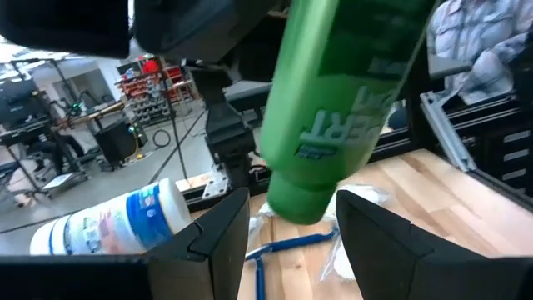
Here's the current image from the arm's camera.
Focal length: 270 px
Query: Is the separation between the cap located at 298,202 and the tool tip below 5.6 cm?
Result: Yes.
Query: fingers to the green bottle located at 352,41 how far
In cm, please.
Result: 6.7 cm from the fingertips.
